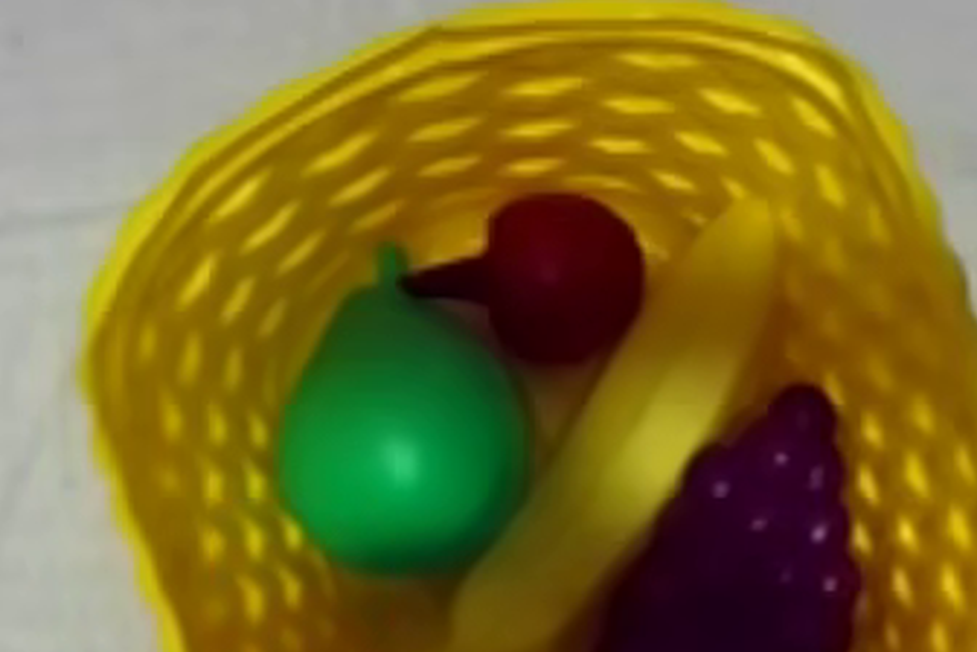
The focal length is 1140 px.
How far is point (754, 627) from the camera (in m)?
0.278
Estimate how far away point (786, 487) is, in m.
0.284
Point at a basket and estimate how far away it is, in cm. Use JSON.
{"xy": [658, 103], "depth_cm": 26.6}
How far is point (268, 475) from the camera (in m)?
0.261
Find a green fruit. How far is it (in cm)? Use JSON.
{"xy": [399, 438], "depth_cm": 25.6}
